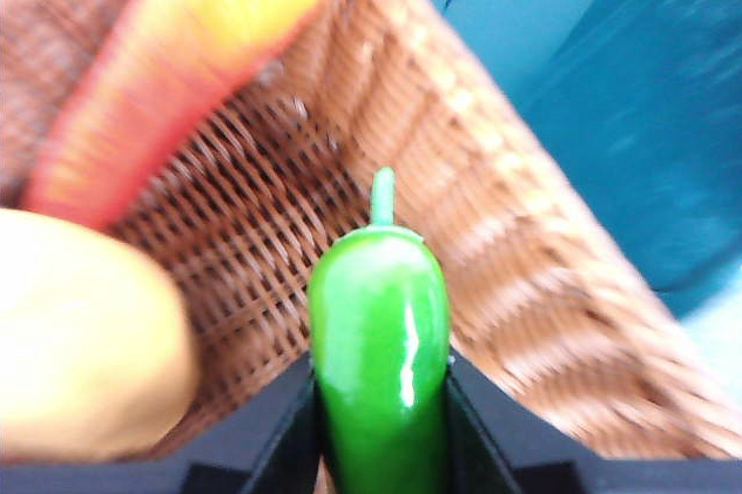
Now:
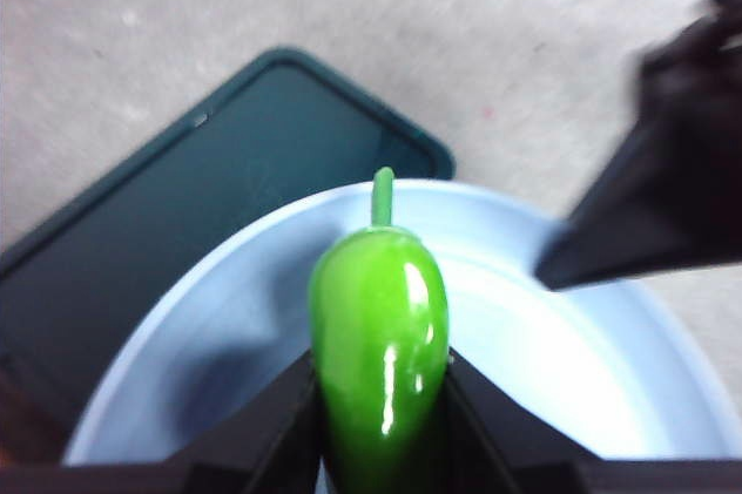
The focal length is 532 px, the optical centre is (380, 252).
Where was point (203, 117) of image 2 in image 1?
out of view
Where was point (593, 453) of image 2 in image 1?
on the gripper
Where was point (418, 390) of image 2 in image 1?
moved
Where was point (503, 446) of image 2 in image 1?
on the gripper
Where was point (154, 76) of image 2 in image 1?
out of view
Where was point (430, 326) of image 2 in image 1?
moved
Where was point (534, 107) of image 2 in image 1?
out of view
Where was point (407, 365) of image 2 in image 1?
moved
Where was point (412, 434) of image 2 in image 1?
moved
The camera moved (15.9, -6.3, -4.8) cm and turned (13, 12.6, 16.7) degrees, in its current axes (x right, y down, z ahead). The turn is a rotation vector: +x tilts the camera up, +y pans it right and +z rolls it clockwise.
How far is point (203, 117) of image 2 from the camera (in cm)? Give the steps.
In image 1: out of view, so can't triangulate
Depth by eye ≈ 35.6 cm
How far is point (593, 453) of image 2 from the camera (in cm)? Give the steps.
In image 1: it moves with the camera, so can't triangulate
Depth by eye ≈ 8.3 cm
